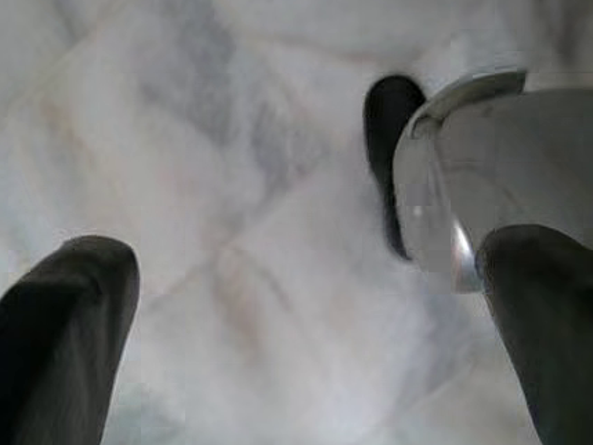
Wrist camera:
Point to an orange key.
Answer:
No orange key in view, so I can't say.
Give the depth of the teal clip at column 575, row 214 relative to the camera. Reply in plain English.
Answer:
There isn't a teal clip in this view.
Range to the spot at column 76, row 94? Reply in plain English.
Answer:
The camera is 601 millimetres from the spot at column 76, row 94.
Camera-to-spot at column 354, row 238 range? Reply in plain English.
Answer:
Looks like 607 millimetres.
From this vantage point, how far off is the marble floor at column 179, row 147? Reply in plain English.
Answer:
Roughly 603 millimetres from the viewpoint.
